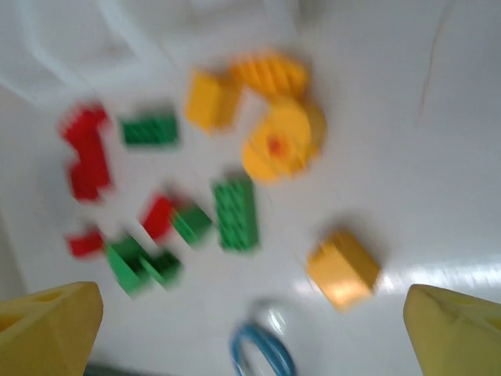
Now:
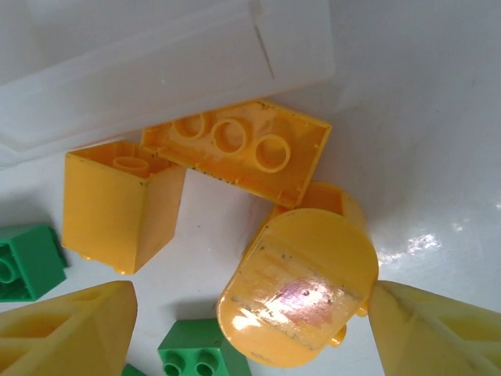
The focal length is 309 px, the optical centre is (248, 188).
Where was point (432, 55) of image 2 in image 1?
[361, 38]
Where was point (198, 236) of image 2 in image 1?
[243, 128]
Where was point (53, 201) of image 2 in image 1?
[179, 104]
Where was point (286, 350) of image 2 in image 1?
[265, 171]
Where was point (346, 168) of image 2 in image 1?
[317, 94]
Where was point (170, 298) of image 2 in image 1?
[224, 163]
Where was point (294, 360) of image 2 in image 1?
[268, 178]
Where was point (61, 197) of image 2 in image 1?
[183, 102]
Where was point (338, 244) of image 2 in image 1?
[291, 117]
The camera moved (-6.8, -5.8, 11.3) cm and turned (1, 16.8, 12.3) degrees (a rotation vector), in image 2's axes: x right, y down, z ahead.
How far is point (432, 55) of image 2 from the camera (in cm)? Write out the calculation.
Match in image 1: (361, 38)
Lens distortion: small
With the camera's turn undone = (361, 38) rotated by (-1, -16.8, -12.3) degrees = (234, 41)
Disparity in x = 234 - 432 = -198 px
Pixels from centre = 234 - 248 = -14 px
Depth = (focal length × move right - pixels from centre × move ahead) / disparity = (309 × (-6.8) - (-14) × 11.3) / (-198) = (-2101.2 - (-158.2)) / (-198) = -1943 / (-198) = 9.8 cm
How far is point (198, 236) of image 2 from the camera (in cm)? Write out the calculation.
Match in image 1: (243, 128)
Lens distortion: small
With the camera's turn undone = (243, 128) rotated by (-1, -16.8, -12.3) degrees = (137, 143)
Disparity in y = 143 - 236 = -93 px
Pixels from centre = 143 - 188 = -45 px
Depth = (focal length × move down - pixels from centre × move ahead) / disparity = (309 × (-5.8) - (-45) × 11.3) / (-93) = (-1792.2 - (-508.5)) / (-93) = -1283.7 / (-93) = 13.8 cm
